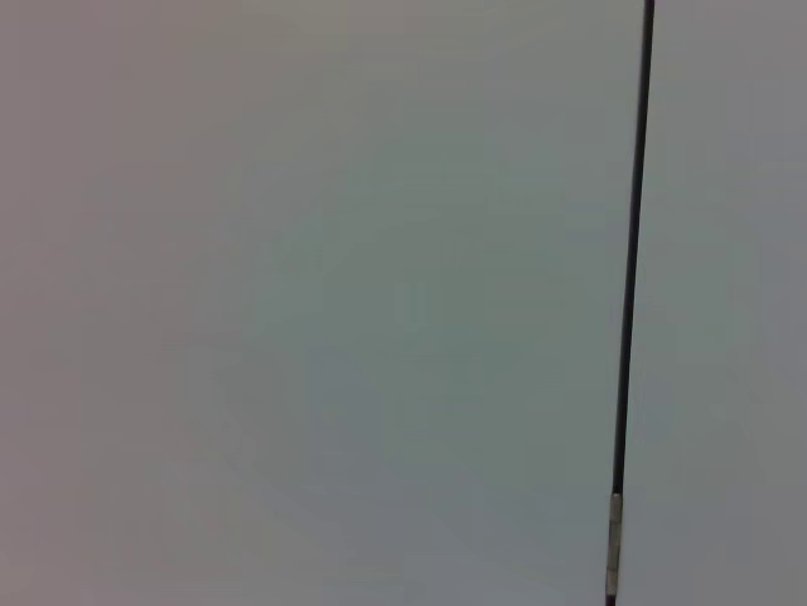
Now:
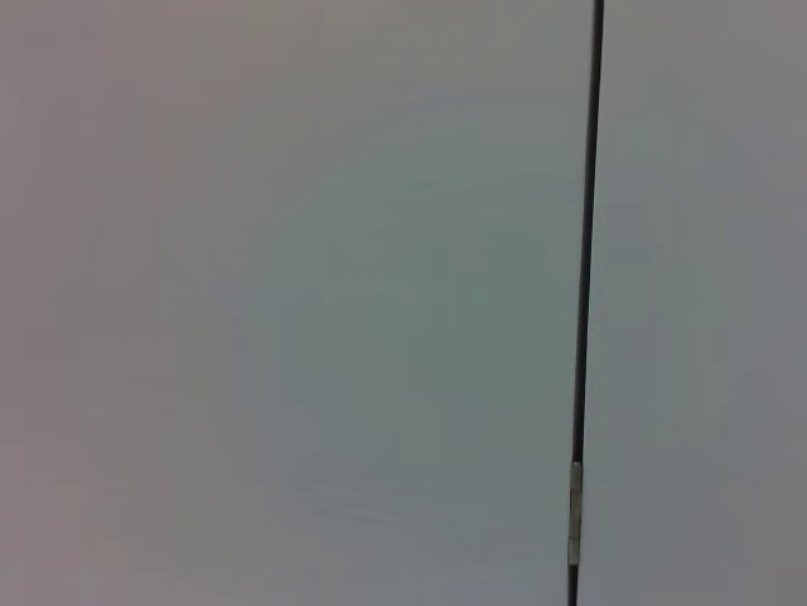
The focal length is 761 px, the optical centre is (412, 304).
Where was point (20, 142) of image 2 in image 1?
[89, 171]
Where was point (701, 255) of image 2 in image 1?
[743, 295]
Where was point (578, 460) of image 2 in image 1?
[618, 491]
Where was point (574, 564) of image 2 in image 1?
[612, 594]
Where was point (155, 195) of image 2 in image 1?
[215, 224]
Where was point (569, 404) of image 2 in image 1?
[610, 436]
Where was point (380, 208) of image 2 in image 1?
[429, 242]
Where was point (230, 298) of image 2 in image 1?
[282, 324]
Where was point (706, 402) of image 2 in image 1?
[746, 438]
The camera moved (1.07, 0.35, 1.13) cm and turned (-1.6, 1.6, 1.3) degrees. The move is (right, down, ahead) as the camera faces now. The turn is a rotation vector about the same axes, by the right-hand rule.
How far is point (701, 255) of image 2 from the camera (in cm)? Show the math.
Same point in image 1: (743, 295)
Lens distortion: small
Corrected for the turn = (743, 295) rotated by (1.6, -1.6, -1.3) degrees = (718, 267)
Disparity in x = 718 - 701 = 17 px
Pixels from centre = 718 - 412 = 306 px
Depth = (focal length · move right - pixels from centre · move ahead) / disparity = (761 · 1.07 - 306 · 1.13) / 17 = (814.27 - 345.78) / 17 = 468.49 / 17 = 27.6 cm
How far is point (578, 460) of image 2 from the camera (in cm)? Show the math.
Same point in image 1: (618, 491)
Lens distortion: small
Corrected for the turn = (618, 491) rotated by (1.6, -1.6, -1.3) degrees = (598, 463)
Disparity in x = 598 - 578 = 20 px
Pixels from centre = 598 - 412 = 186 px
Depth = (focal length · move right - pixels from centre · move ahead) / disparity = (761 · 1.07 - 186 · 1.13) / 20 = (814.27 - 210.18) / 20 = 604.09 / 20 = 30.2 cm
